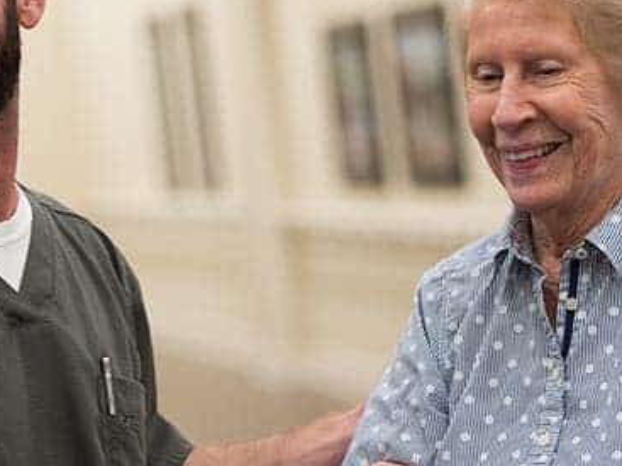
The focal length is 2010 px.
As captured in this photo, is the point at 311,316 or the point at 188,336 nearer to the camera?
the point at 311,316

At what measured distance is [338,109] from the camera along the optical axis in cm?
1043

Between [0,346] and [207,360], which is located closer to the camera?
[0,346]

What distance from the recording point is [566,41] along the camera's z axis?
7.26 feet

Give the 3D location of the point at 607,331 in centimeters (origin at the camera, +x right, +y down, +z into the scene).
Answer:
(33, 11, 222)

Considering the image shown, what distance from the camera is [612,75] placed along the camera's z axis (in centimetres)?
222

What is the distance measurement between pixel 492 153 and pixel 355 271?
8.13m

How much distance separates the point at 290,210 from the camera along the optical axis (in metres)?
11.3

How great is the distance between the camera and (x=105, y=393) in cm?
246

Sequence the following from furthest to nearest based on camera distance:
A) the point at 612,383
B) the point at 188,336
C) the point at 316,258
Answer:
the point at 188,336
the point at 316,258
the point at 612,383

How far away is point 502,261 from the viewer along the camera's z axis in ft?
7.82

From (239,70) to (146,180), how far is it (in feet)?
9.56

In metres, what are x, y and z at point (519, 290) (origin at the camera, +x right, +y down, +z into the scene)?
(0.24, 0.07, 2.34)

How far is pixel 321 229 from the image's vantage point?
10.9 m

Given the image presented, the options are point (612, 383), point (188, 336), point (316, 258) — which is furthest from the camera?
point (188, 336)

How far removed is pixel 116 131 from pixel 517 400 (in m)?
12.7

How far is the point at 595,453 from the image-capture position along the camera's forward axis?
7.14ft

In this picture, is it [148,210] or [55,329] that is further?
[148,210]

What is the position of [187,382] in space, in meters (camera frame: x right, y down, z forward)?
(-0.69, 0.83, 11.21)

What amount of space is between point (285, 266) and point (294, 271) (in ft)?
0.18

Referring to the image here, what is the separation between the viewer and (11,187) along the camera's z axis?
248 centimetres

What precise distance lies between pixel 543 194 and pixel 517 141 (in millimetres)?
66

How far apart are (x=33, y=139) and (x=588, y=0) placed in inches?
542
